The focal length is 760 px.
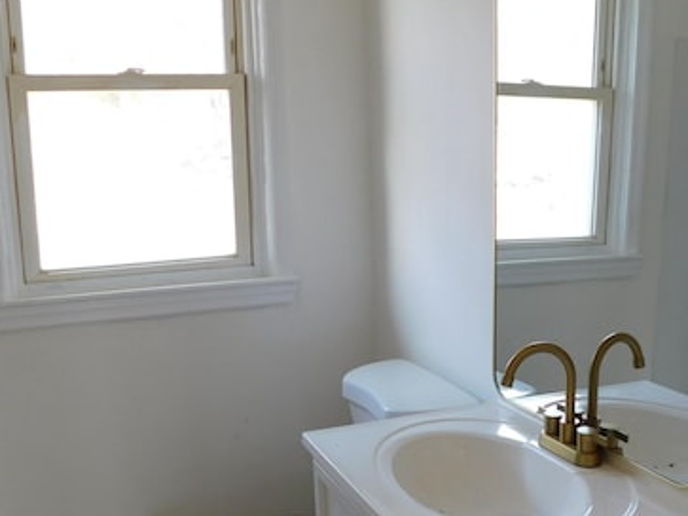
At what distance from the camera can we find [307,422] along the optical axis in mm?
2383

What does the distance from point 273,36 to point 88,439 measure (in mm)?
1262

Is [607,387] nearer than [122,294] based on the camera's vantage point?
Yes

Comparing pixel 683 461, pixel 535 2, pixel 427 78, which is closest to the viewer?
pixel 683 461

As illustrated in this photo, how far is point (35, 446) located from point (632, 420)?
5.22 feet

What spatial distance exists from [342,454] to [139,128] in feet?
3.87

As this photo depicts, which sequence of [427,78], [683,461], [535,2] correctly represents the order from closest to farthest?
[683,461]
[535,2]
[427,78]

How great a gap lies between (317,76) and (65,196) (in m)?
0.80

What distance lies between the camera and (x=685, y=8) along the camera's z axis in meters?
1.17

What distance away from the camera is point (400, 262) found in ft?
7.23

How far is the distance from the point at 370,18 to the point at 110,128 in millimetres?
815

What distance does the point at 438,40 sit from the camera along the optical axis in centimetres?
188

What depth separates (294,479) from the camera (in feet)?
7.84

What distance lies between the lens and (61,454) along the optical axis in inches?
84.4

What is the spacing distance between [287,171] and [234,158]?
0.54 ft

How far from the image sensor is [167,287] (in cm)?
218

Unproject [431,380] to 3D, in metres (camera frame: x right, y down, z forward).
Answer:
(0.23, 0.32, 1.96)

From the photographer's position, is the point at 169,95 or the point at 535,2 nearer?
the point at 535,2

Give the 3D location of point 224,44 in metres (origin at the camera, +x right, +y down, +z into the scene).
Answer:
(-0.35, -0.63, 2.24)

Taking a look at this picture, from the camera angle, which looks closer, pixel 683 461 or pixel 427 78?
pixel 683 461

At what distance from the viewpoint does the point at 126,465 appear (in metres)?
2.21

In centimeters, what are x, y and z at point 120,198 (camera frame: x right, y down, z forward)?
(-64, -17, 219)

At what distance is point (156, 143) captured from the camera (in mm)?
2206
